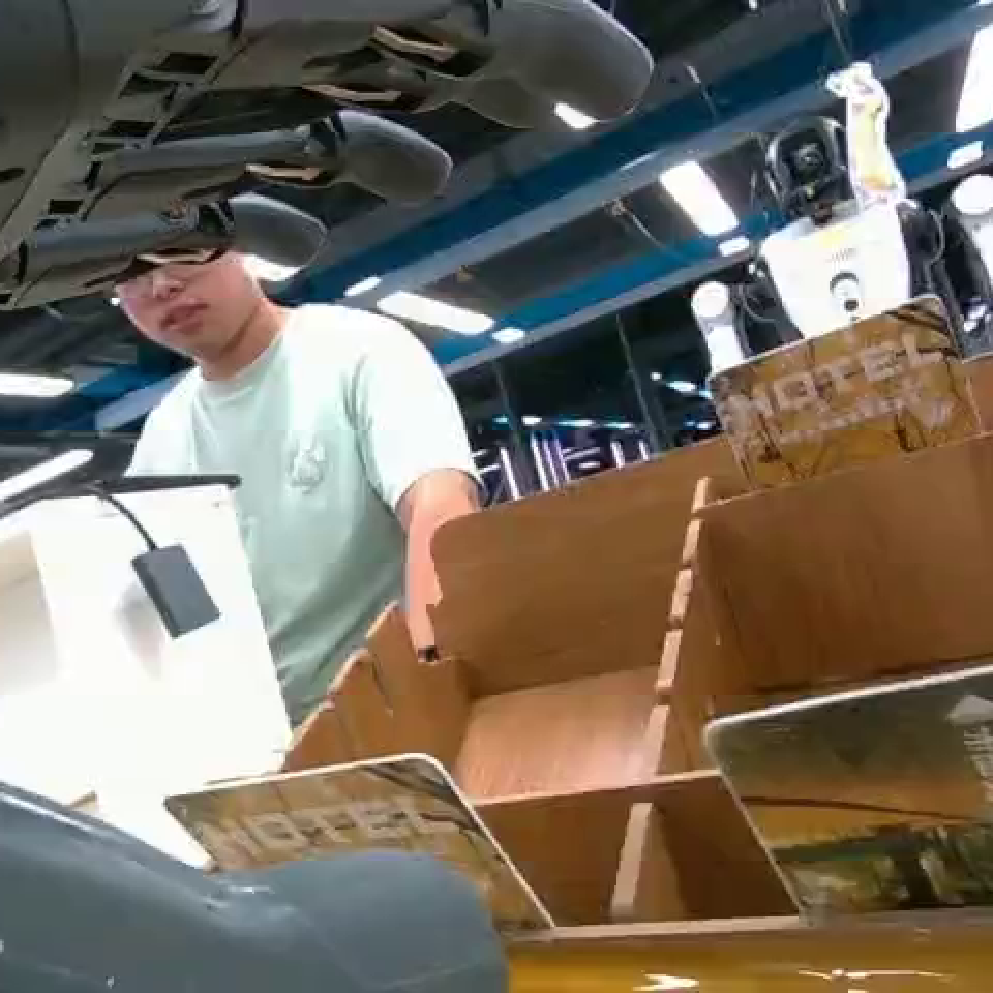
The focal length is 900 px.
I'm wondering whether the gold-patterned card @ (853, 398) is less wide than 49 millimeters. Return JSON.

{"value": true}

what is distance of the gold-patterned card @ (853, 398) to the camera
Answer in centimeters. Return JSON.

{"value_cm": 21.9}

